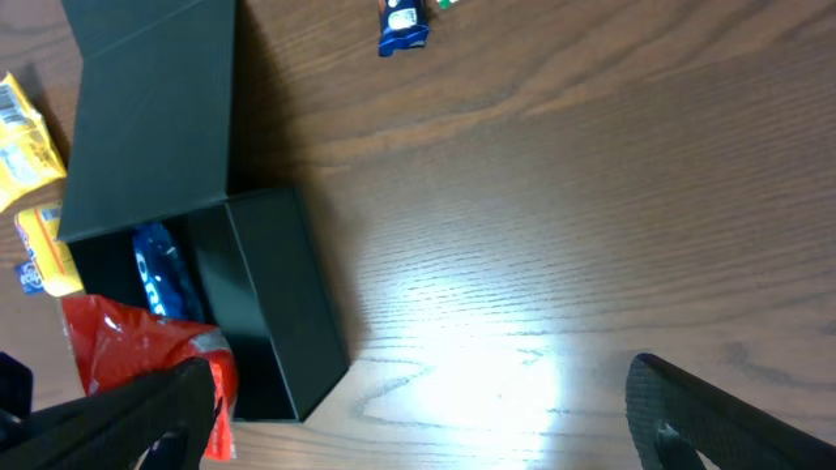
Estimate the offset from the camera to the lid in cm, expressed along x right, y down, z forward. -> (-21.1, -5.6, 33.6)
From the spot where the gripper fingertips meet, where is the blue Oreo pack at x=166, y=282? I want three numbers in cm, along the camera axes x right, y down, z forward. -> (-23.5, 1.3, 30.5)
